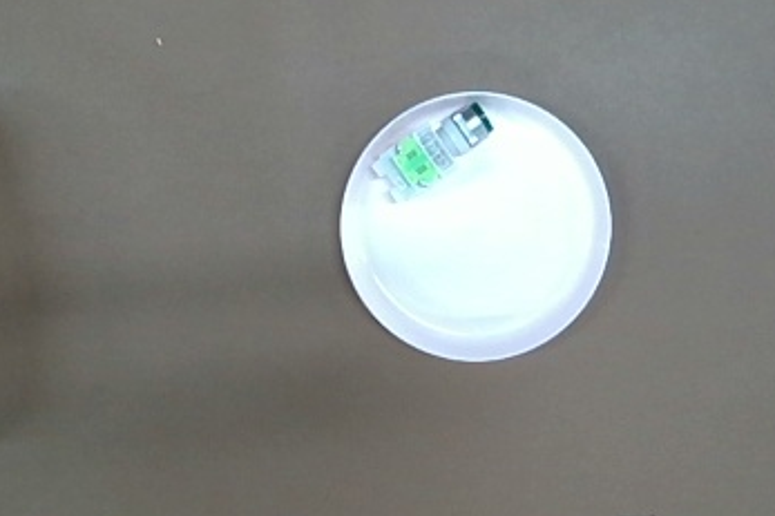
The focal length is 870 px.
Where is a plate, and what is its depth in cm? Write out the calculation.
Location: (483, 264)
Edges: (340, 226), (610, 226)
Size in pixels = 610 − 340 = 270 px
Real size ≈ 18.6 cm
Distance from the camera = focal length × real size ÷ size in pixels = 870 × 18.6 ÷ 270 = 59.9 cm
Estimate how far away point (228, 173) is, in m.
0.612
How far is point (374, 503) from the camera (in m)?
0.626
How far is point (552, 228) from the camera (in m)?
0.602
